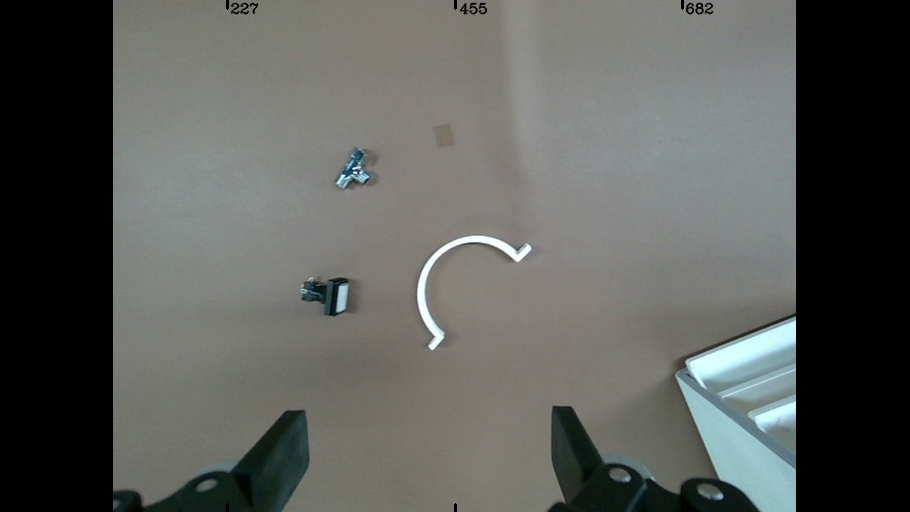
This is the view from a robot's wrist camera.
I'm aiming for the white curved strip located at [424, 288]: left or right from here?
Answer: The white curved strip located at [424, 288]? left.
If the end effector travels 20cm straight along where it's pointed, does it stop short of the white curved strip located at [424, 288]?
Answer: yes
